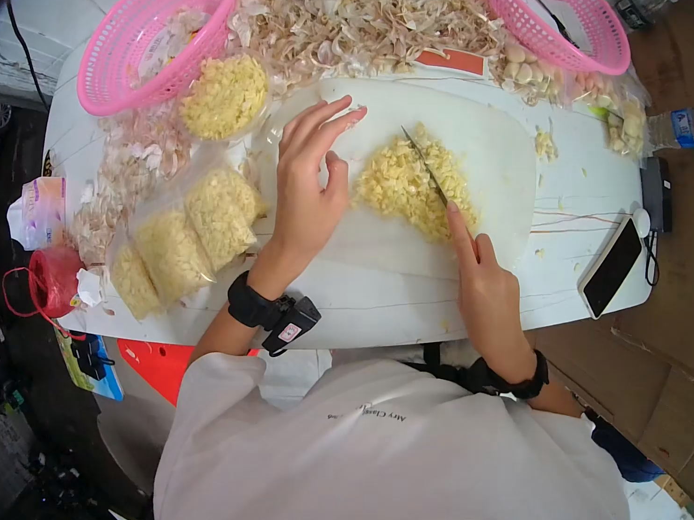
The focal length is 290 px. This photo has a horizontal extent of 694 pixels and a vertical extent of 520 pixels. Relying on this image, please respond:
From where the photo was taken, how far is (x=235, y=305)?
25.8 cm

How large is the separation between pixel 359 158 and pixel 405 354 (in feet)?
0.87

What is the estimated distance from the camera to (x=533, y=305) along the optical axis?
0.32m

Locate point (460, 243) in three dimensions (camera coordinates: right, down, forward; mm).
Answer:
(105, -15, 251)

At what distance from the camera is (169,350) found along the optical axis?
22.75 inches

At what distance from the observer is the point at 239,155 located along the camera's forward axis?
0.972 feet

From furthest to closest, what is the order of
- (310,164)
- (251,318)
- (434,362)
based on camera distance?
(434,362), (251,318), (310,164)

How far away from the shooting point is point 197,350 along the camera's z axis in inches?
11.36

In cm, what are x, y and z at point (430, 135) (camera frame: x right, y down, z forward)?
(8.8, -13.5, 27.9)

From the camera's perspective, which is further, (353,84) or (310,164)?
(353,84)

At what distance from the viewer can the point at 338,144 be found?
291 mm

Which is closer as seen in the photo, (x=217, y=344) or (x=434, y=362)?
(x=217, y=344)

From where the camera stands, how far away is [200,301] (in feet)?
1.05

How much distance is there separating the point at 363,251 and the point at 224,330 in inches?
6.78

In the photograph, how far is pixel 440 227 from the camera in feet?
0.96

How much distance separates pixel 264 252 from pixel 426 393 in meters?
0.21

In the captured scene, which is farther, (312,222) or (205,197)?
(205,197)

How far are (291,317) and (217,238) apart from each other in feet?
0.36

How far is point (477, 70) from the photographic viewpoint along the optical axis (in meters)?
0.26

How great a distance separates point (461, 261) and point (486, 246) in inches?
1.33

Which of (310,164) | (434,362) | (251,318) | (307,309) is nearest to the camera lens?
(310,164)

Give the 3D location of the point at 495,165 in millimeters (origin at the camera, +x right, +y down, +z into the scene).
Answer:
(173, -111, 289)

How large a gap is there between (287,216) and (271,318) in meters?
0.11
